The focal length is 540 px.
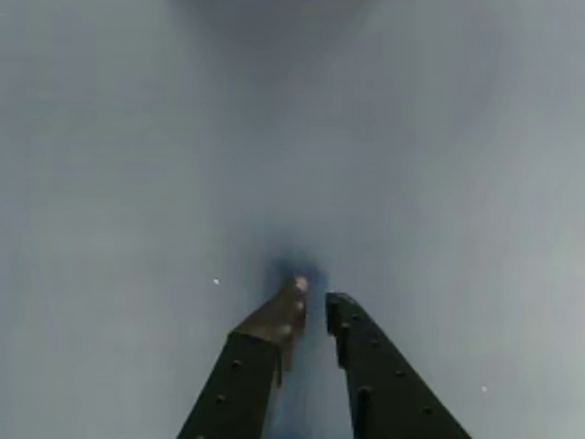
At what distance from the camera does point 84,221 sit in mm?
156

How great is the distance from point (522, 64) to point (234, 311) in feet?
0.361

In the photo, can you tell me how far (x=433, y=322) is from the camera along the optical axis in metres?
0.160

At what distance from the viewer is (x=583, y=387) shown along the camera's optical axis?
16.2 centimetres

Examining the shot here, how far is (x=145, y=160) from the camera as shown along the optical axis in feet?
0.507

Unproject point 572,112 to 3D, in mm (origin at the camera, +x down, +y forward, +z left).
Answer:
(-31, 154, -81)

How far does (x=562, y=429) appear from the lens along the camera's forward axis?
0.163 meters

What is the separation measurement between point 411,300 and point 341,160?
4.6cm

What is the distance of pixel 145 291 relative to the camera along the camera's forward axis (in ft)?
0.520

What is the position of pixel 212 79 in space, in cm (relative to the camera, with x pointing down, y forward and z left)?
(-4.0, 15.2, 2.3)

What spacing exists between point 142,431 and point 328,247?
3.02 inches

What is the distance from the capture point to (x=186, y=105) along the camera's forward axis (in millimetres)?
153

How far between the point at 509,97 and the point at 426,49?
0.028 m

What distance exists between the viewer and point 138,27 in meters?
0.151

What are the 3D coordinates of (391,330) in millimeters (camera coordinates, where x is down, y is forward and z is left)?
(32, 160, -29)

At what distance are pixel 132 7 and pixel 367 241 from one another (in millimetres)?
96

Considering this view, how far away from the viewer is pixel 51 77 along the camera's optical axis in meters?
0.152

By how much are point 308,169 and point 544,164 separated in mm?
68
